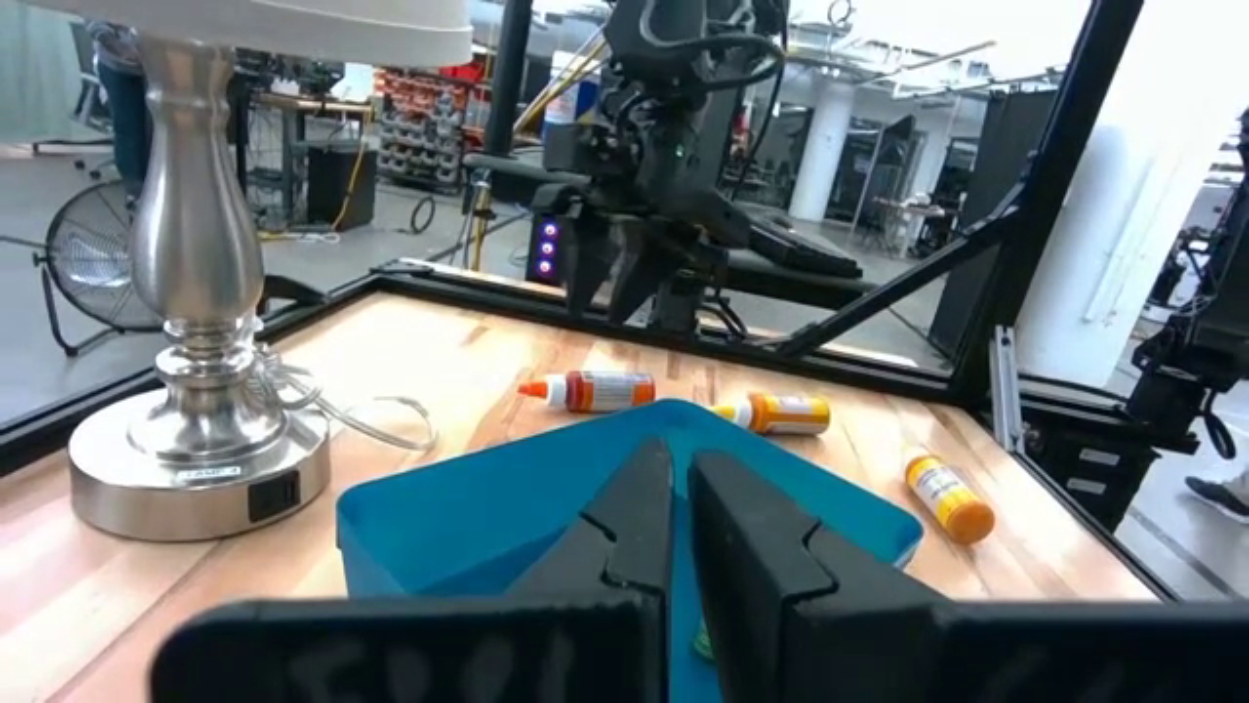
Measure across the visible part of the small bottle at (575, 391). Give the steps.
Physical size ≈ 13.1 cm
Opposite edges: (520, 391), (654, 391)
Size in pixels = 654 − 520 = 134 px
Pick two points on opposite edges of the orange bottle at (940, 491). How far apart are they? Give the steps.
Physical size ≈ 9.3 cm
Opposite edges: (910, 462), (985, 536)
Size in pixels = √((985 − 910)² + (536 − 462)²) = 105 px
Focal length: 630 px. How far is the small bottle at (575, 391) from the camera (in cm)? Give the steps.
Distance = focal length × physical size / size in pixels = 630 × 13.1 / 134 = 61.6 cm
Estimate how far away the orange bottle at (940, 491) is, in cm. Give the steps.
Distance = focal length × physical size / size in pixels = 630 × 9.3 / 105 = 55.8 cm
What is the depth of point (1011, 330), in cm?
82.6
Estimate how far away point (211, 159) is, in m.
0.339
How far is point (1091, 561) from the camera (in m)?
0.544
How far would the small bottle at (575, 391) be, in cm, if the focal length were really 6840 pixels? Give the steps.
Distance = focal length × physical size / size in pixels = 6840 × 13.1 / 134 = 668.7 cm
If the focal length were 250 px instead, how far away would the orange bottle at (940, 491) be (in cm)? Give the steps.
Distance = focal length × physical size / size in pixels = 250 × 9.3 / 105 = 22.1 cm
